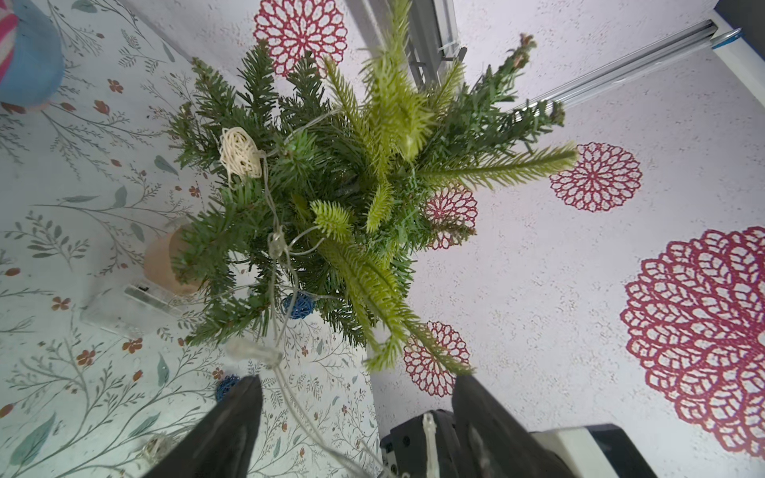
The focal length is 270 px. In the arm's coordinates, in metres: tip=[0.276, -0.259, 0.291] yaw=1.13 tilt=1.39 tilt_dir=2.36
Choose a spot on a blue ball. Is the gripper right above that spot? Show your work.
Blue ball: pixel (304, 304)
Going straight down, the gripper lands at: (22, 436)
Gap right in the image: about 0.087 m
Gap up in the image: about 0.100 m
Image right, in the arm's axes = (cos(yaw), sin(yaw)) = (cos(1.13), sin(1.13)) = (0.427, 0.904)
Image up, in the arm's axes = (-sin(yaw), cos(yaw)) = (-0.904, 0.427)
Move = gap right * image right + gap up * image up = 0.087 * (0.427, 0.904) + 0.100 * (-0.904, 0.427) = (-0.053, 0.121) m
Goal = tip + move = (0.276, -0.259) + (-0.053, 0.121) = (0.223, -0.138) m
Distance to move = sqrt((-0.053)^2 + 0.121^2) = 0.132 m
Lined up (within 0.02 m)? 0.132 >= 0.02, so no
